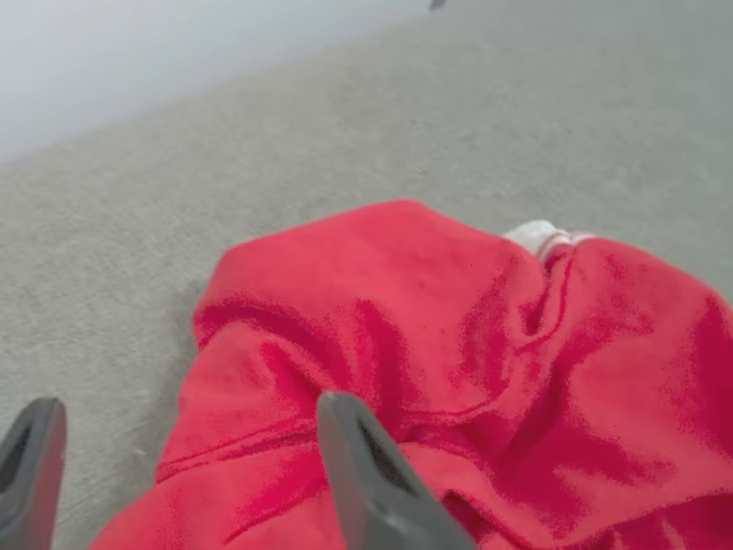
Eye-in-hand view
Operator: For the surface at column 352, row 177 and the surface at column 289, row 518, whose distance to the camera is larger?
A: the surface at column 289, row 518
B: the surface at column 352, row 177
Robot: B
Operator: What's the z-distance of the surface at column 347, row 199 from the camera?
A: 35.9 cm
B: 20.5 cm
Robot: A
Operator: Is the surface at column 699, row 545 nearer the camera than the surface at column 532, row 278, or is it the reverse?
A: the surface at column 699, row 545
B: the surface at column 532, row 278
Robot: A
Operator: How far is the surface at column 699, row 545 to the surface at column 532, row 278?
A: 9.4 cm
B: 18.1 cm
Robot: A
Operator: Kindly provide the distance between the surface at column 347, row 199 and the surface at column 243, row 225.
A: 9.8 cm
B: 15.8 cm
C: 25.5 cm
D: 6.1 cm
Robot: D
